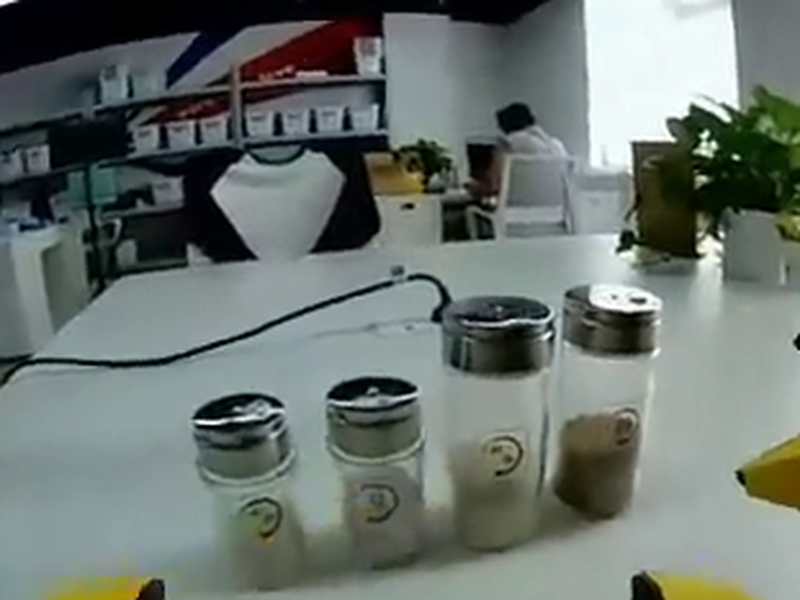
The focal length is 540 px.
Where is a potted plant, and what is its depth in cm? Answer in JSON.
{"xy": [772, 181], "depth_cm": 75.6}
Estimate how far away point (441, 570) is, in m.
0.260
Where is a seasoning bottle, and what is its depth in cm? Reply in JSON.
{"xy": [497, 338], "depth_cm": 24.1}
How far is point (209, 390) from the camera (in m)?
0.494
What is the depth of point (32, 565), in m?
0.245
